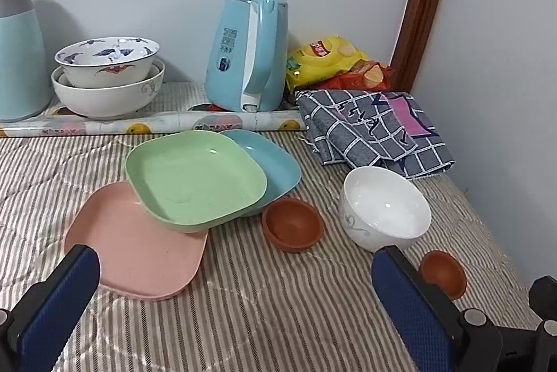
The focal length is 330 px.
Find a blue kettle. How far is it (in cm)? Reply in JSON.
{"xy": [246, 69], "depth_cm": 51.2}
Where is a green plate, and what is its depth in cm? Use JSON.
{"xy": [193, 179], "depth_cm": 37.9}
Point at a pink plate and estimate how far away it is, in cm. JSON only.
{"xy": [149, 261], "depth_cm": 31.6}
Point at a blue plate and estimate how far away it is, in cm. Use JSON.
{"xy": [281, 167], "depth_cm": 44.9}
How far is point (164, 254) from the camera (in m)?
0.324
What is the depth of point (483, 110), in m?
0.537
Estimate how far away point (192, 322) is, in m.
0.275
